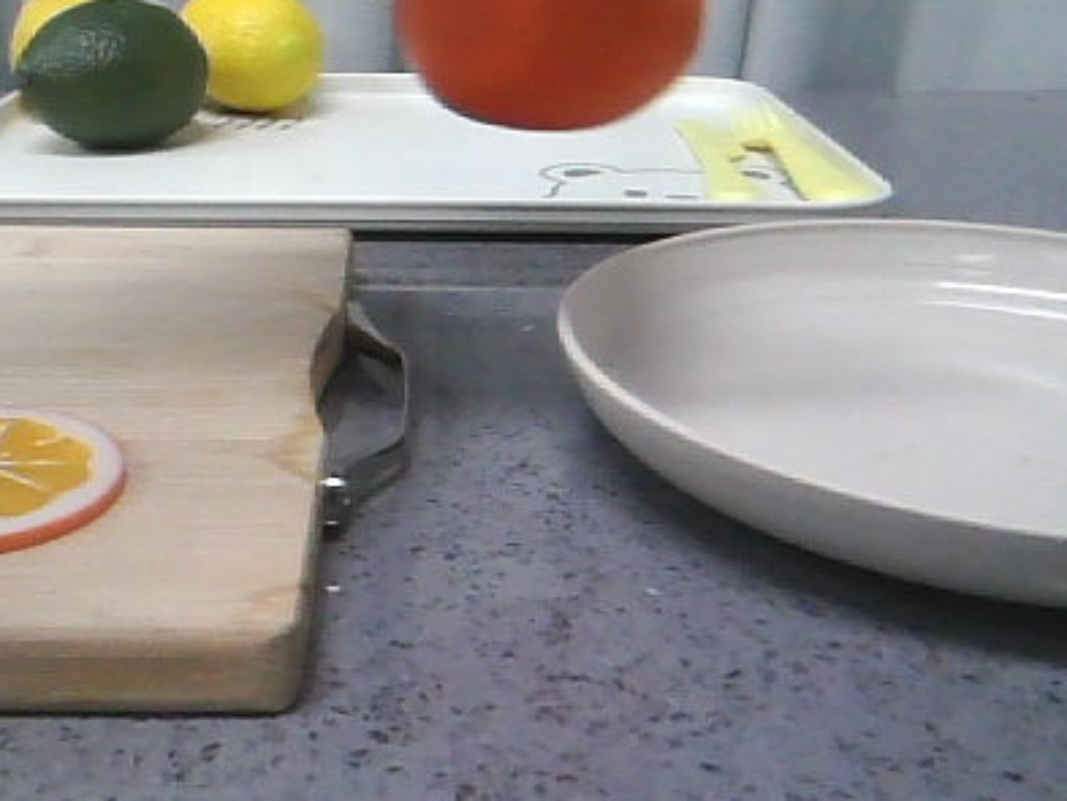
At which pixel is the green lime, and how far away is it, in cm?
(96, 74), 56.5 cm
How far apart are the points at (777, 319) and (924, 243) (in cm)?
5.3
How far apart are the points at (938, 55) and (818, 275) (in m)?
0.496
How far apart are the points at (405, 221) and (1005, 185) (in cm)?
50.9
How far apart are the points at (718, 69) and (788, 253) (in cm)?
39.5
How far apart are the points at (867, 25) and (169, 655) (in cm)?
71.3
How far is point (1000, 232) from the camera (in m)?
0.388
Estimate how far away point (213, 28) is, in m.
0.645
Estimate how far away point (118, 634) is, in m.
0.218
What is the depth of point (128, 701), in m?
0.222
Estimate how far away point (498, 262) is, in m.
0.483
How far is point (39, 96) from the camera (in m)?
0.571
